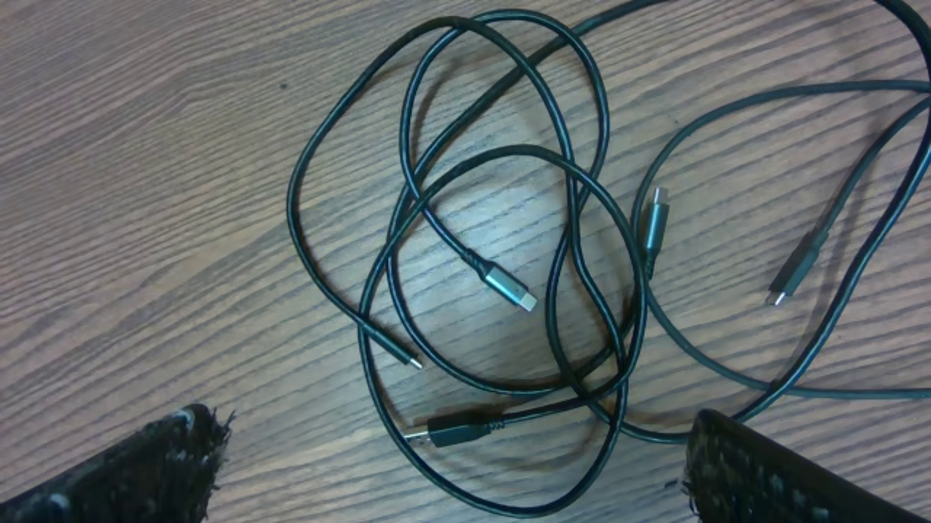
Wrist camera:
Q: how far are the fingertips from the small plug at (803, 256) in centimetres? Just the number. Answer: 20.3
